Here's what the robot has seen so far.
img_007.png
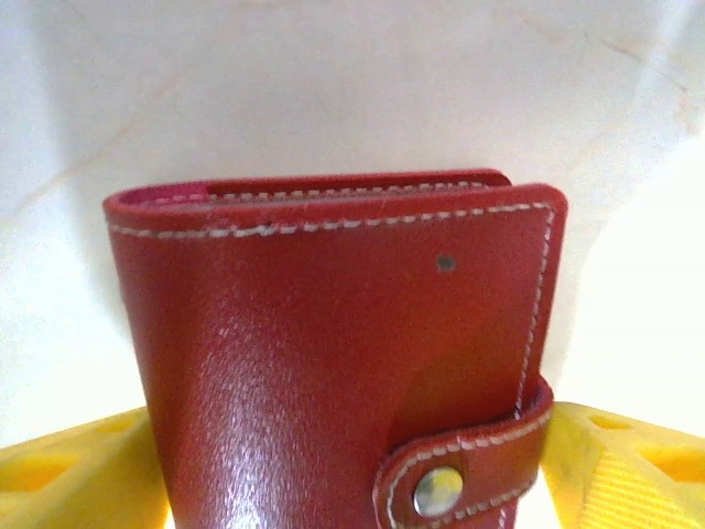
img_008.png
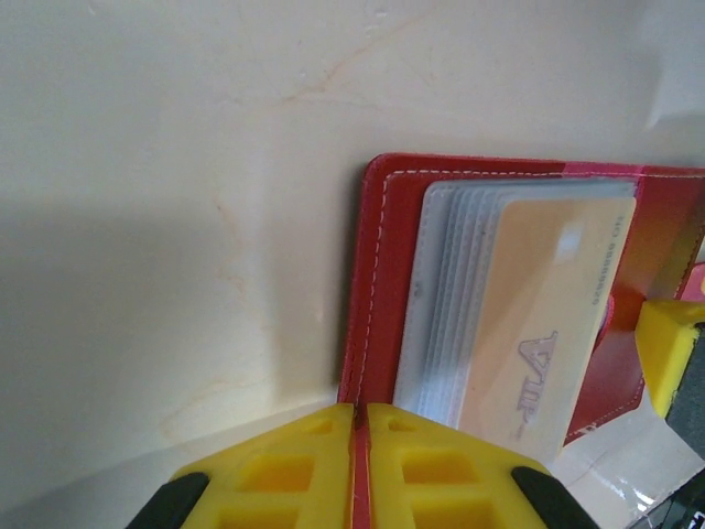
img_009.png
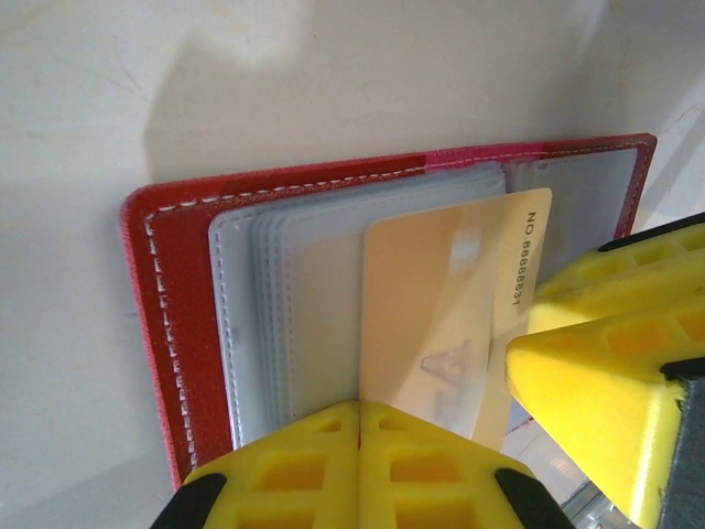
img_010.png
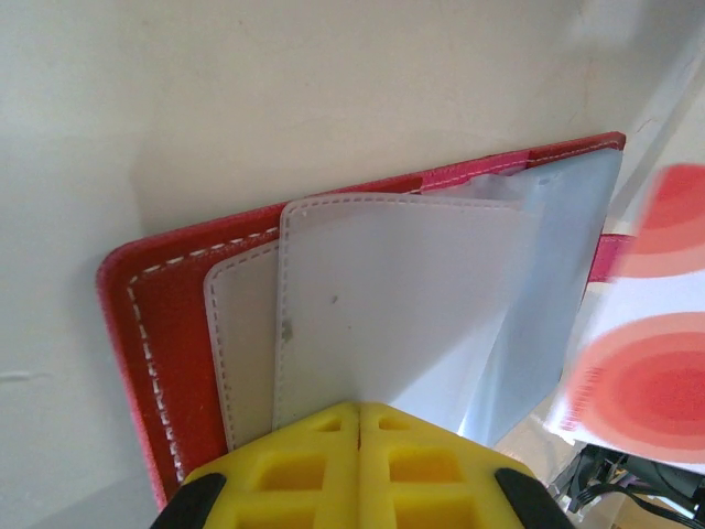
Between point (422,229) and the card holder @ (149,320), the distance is 5.3 cm.
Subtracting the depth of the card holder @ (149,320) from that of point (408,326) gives 4.3 cm.
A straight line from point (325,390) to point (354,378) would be 0.8 cm long.
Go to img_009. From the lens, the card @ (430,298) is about 9.3 cm away.
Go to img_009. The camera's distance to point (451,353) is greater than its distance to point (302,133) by 3.2 cm.
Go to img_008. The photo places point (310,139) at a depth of 7.3 cm.
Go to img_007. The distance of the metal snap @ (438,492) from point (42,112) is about 9.3 cm.
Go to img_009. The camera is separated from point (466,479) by 6.2 cm.
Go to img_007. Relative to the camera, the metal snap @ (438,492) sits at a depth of 7.4 cm.
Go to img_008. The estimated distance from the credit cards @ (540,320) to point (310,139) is 6.9 cm.
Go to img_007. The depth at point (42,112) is 7.2 cm.
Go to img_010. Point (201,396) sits 6.4 cm from the camera.
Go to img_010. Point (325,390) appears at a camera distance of 8.6 cm.
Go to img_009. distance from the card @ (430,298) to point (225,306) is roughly 4.5 cm
